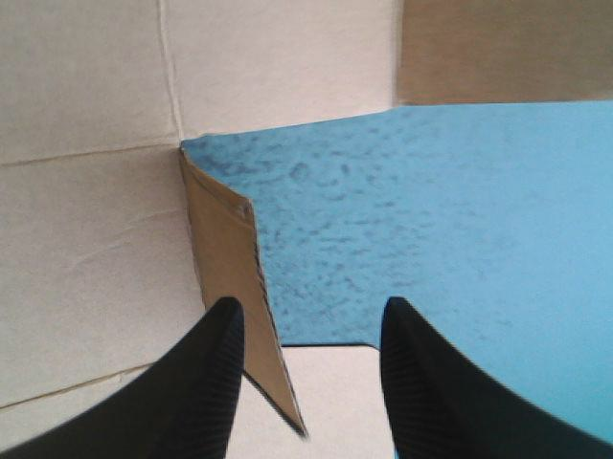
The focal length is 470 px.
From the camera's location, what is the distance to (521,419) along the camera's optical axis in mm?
69

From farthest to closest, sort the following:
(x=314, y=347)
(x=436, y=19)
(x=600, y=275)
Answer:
1. (x=600, y=275)
2. (x=314, y=347)
3. (x=436, y=19)

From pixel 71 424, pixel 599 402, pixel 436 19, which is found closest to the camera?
pixel 71 424

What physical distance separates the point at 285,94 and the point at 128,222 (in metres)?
0.084

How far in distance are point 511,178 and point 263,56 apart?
6.32 inches

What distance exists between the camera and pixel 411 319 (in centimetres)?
10.4

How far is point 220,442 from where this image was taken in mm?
97

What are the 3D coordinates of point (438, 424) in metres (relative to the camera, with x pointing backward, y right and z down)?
(-0.076, 0.021, 0.035)

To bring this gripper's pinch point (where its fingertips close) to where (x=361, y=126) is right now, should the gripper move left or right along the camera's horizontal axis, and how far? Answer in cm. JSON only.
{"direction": "right", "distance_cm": 2.5}

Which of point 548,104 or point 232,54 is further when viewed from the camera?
point 548,104

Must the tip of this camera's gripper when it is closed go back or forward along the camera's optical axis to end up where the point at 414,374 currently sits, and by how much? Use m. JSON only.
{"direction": "back", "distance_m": 0.031}

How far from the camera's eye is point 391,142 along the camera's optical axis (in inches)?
9.08

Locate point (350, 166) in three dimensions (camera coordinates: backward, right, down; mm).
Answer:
(-226, 21, -19)

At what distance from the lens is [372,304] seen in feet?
0.842

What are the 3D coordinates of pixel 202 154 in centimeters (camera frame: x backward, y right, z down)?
(-19.7, -4.3, -2.2)

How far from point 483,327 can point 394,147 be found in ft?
0.455

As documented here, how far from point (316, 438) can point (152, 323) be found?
122mm

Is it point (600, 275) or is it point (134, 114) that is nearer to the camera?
point (134, 114)

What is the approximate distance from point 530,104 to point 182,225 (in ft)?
0.642

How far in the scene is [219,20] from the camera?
0.601ft

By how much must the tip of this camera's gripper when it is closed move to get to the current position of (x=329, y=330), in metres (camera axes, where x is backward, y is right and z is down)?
(-0.128, 0.012, 0.033)

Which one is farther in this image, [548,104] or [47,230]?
[548,104]

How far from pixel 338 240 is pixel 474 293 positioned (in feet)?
0.339

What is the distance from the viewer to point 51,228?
0.602 feet

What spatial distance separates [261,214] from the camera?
8.46 inches

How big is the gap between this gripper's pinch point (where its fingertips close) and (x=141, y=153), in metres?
0.108

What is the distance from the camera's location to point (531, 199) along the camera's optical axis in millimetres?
281
